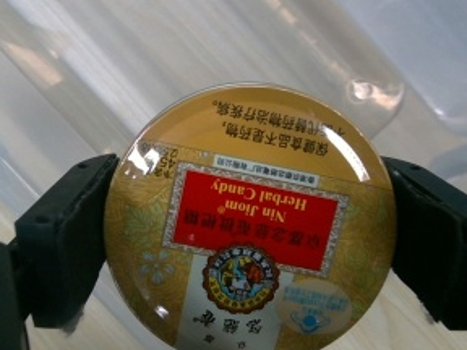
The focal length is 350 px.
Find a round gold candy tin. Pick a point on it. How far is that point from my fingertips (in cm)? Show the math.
Where the fingertips would meet: at (241, 175), depth ≈ 11.2 cm
Round gold candy tin: at (250, 213), depth ≈ 7.2 cm
Forward = object depth − fingertip depth = 7.2 − 11.2 = -4.0 cm
Right of the fingertips ≈ -0.1 cm
Down from the fingertips ≈ 0.5 cm
Total distance = √(forward² + right² + down²) = √((-4.0)² + (-0.1)² + 0.5²) = 4.0 cm
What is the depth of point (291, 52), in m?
0.217
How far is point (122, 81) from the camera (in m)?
0.217
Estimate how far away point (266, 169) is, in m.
0.071
